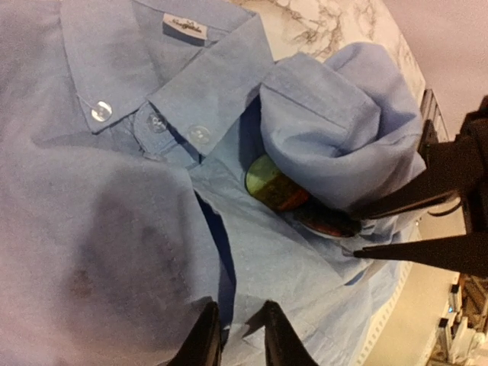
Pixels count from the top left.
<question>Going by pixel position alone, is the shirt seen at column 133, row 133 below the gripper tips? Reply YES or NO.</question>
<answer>NO.</answer>
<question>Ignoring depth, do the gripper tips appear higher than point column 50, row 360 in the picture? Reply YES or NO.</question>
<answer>YES.</answer>
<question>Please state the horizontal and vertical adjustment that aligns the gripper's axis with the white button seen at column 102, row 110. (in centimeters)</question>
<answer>The sideways and vertical offset from the gripper's axis to the white button seen at column 102, row 110 is 7.8 cm to the left and 6.8 cm up.</answer>
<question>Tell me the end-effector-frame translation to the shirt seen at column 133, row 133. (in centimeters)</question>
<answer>Measured from the fingertips in the tool frame, the shirt seen at column 133, row 133 lies 6.3 cm to the left, 5.2 cm up and 7.5 cm forward.</answer>
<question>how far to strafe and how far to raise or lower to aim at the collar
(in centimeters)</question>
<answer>The offset is 1.9 cm to the left and 7.2 cm up.</answer>
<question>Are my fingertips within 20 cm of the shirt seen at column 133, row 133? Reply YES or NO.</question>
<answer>YES</answer>
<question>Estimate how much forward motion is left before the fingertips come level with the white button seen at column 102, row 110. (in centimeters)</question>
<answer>6.9 cm or so.</answer>
